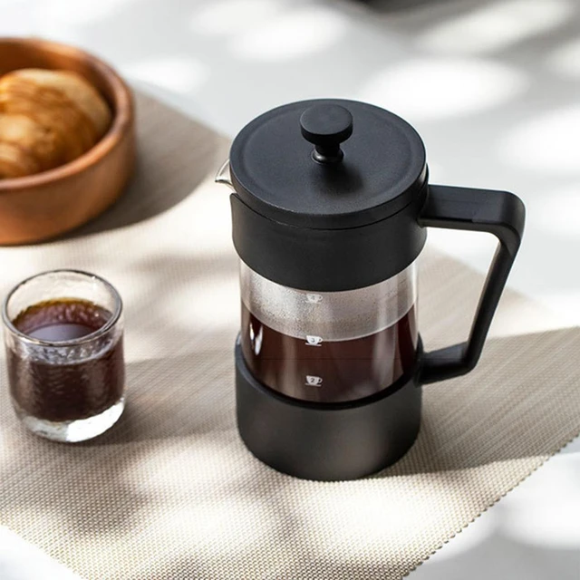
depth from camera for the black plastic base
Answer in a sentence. The distance between the lens and the black plastic base is 103.9 cm.
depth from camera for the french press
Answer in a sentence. The distance between the lens and the french press is 97.0 cm.
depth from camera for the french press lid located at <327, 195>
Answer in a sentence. The distance between the lens and the french press lid located at <327, 195> is 94.8 cm.
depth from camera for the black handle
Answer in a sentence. The distance between the lens and the black handle is 96.9 cm.
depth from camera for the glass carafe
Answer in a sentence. The distance between the lens and the glass carafe is 99.8 cm.
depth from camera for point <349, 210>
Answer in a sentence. The distance between the lens and point <349, 210> is 93.9 cm.
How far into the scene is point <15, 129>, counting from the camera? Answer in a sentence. The estimated depth of point <15, 129> from the camera is 121.5 cm.
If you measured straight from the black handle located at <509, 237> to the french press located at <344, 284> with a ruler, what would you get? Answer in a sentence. Going straight from the black handle located at <509, 237> to the french press located at <344, 284> covers 8.7 cm.
